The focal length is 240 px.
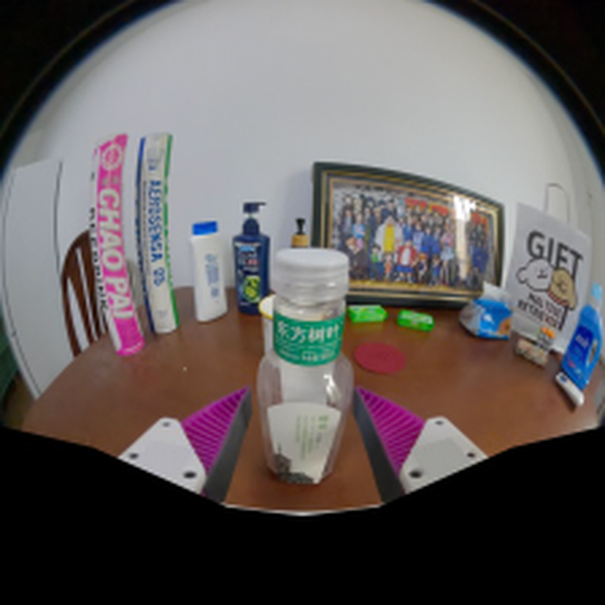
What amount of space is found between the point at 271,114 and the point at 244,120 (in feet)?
0.25

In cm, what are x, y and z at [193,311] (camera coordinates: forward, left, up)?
(49.9, 25.4, -2.5)

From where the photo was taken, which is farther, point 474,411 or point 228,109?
point 228,109

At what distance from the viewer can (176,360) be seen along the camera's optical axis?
13.07 inches

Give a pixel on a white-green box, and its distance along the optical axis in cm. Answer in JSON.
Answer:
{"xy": [158, 230], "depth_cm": 34.0}

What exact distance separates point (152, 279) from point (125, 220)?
445 mm

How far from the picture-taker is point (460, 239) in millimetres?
529

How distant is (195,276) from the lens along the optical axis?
427 mm

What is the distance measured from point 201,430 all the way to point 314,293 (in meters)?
0.09

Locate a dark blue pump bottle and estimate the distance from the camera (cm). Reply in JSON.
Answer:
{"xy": [252, 257], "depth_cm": 45.3}

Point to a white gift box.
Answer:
(549,271)

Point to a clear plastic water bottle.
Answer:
(306, 379)

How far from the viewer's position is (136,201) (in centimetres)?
30.0

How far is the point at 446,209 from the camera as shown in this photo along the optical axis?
511 millimetres

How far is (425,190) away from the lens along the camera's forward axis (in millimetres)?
501

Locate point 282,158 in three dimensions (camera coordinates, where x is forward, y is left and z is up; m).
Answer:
(0.531, 0.056, 0.372)

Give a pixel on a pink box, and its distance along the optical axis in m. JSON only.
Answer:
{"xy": [117, 244], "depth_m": 0.270}

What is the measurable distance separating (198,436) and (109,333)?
1.538 feet

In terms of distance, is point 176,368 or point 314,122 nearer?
point 176,368

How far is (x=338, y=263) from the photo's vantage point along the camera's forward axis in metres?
0.11

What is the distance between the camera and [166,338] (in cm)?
38.4

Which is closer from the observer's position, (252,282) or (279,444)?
(279,444)

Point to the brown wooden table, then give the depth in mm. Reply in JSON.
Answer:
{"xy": [163, 379], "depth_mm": 287}
